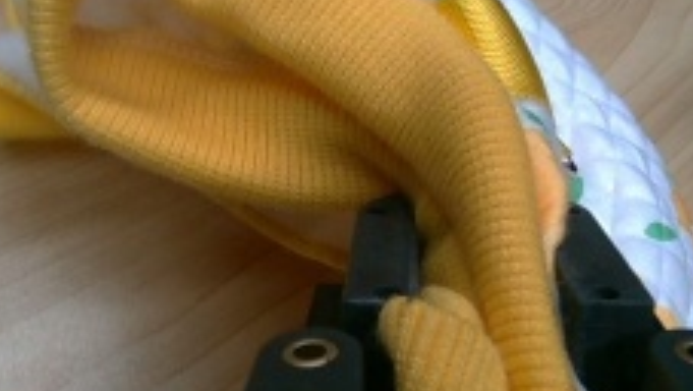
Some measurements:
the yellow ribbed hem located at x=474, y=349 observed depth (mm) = 75
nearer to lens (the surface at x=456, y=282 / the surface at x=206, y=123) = surface at x=456, y=282
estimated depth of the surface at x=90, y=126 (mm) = 110
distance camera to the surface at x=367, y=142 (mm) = 111
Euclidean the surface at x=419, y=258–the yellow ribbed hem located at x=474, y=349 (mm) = 22
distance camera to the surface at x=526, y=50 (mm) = 123
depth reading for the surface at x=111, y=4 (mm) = 115
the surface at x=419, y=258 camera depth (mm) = 95
